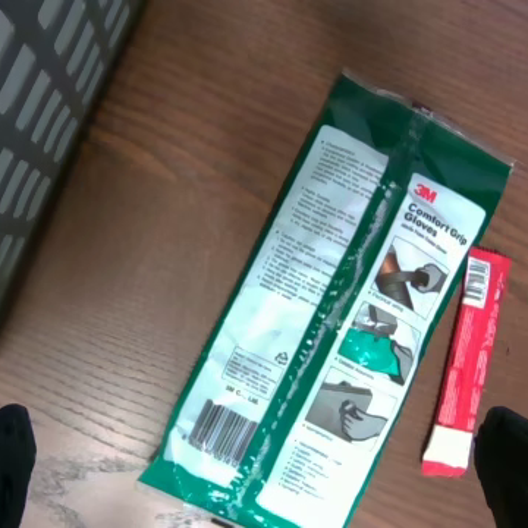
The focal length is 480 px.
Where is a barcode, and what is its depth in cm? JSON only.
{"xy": [223, 430], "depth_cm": 30.2}
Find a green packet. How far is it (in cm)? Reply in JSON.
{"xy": [285, 412], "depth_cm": 30.5}
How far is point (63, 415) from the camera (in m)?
0.310
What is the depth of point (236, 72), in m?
0.326
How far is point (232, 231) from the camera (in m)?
0.321
